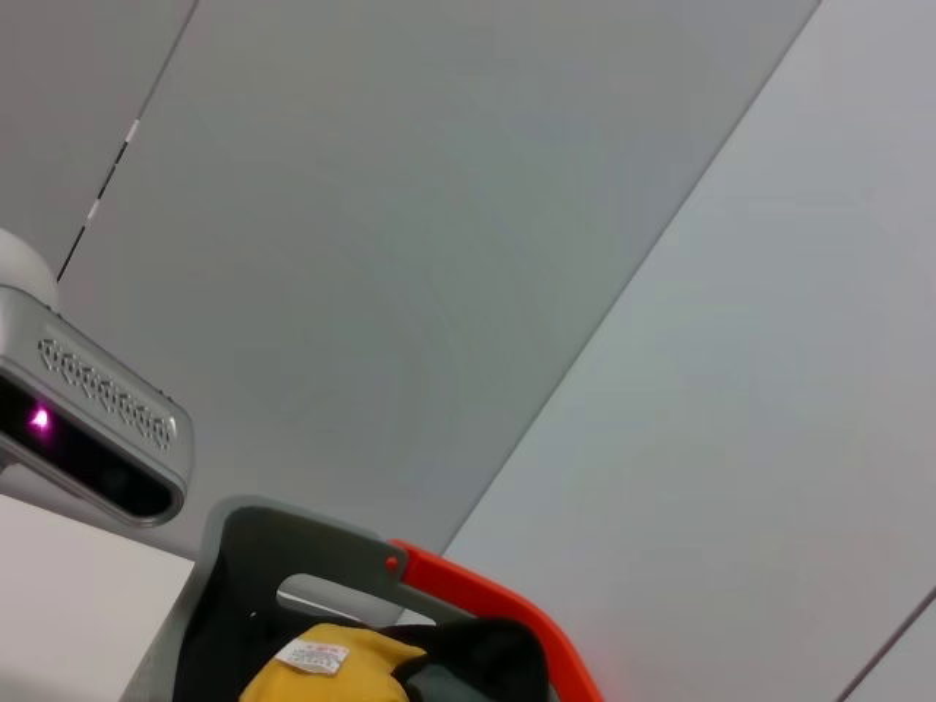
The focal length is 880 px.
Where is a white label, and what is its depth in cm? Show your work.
Position in the image: (328, 666)
Edge pixels: (280, 651), (342, 662)
Size in the image = √((342 - 280)² + (662 - 651)²) = 63 px
Real size ≈ 3.3 cm
Distance = focal length × real size / size in the image = 880 × 3.3 / 63 = 46.1 cm
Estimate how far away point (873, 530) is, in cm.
46.1
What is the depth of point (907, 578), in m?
0.43
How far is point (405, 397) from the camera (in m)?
0.75
